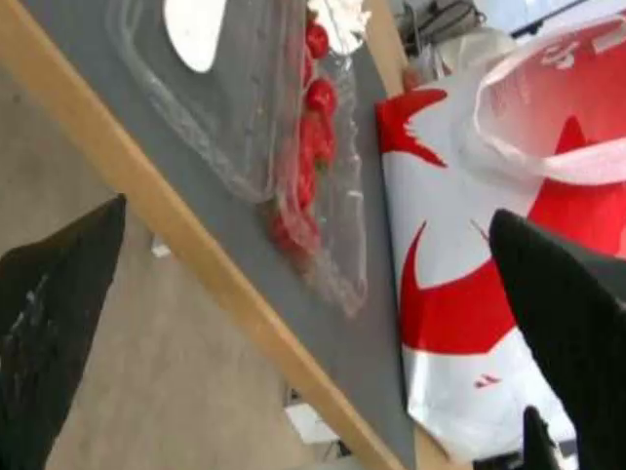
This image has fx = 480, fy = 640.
Operator: Give the depth of the surface at column 606, row 421 relative to the camera. [mm] Answer in a sentence.
Robot: The range from the camera to the surface at column 606, row 421 is 94 millimeters.
Operator: Give the depth of the surface at column 77, row 359 relative to the camera. [mm] Answer in a sentence.
Robot: The range from the camera to the surface at column 77, row 359 is 98 millimeters.
Operator: Give the depth of the surface at column 171, row 6 relative to the camera. [mm] Answer in a sentence.
Robot: The range from the camera to the surface at column 171, row 6 is 223 millimeters.
Operator: Give the depth of the surface at column 409, row 384 relative to the camera. [mm] Answer in a sentence.
Robot: The range from the camera to the surface at column 409, row 384 is 466 millimeters.
Operator: Give the depth of the surface at column 501, row 153 relative to the camera. [mm] Answer in a sentence.
Robot: The range from the camera to the surface at column 501, row 153 is 417 millimeters.
